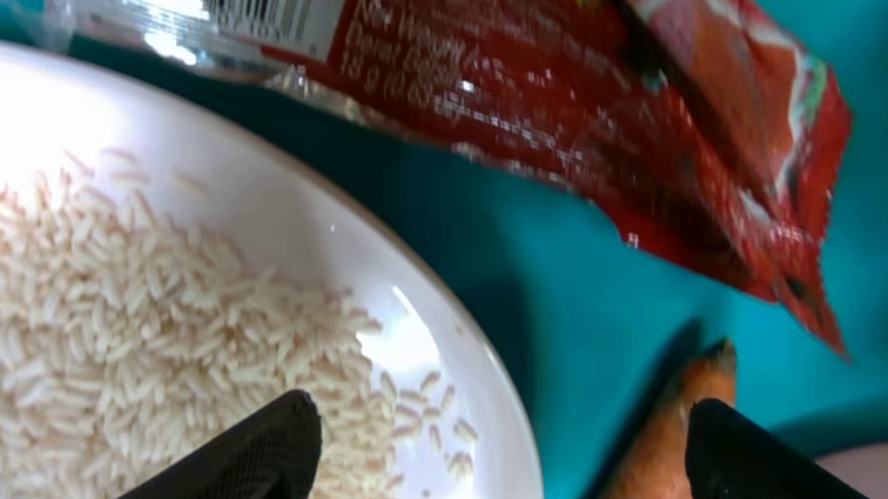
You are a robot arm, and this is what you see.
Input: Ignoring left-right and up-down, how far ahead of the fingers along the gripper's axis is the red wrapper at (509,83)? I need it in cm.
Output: 1.2 cm
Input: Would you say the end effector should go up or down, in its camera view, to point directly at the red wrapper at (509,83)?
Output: up
